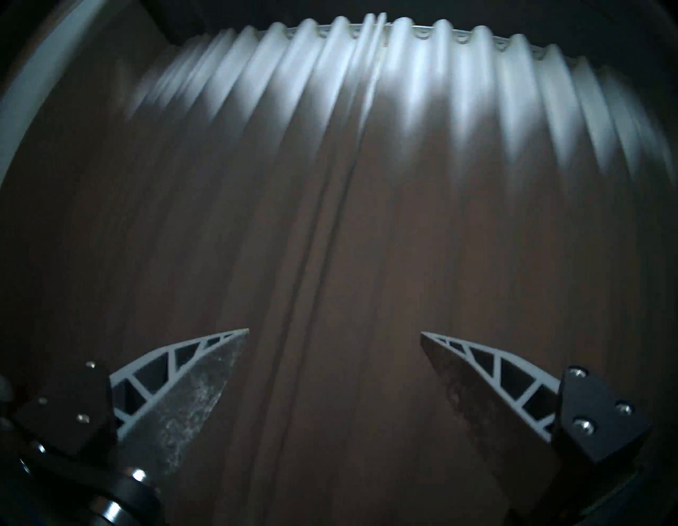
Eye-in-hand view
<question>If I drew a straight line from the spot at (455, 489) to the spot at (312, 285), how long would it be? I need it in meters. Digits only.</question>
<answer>0.856</answer>
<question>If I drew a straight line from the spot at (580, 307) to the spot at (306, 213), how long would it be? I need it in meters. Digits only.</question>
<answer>1.085</answer>
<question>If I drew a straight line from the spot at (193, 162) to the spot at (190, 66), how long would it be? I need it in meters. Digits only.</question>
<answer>0.971</answer>
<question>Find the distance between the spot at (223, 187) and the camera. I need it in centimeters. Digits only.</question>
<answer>112.8</answer>
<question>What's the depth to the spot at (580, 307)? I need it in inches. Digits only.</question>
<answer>30.7</answer>
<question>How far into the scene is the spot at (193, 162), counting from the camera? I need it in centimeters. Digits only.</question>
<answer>124.2</answer>
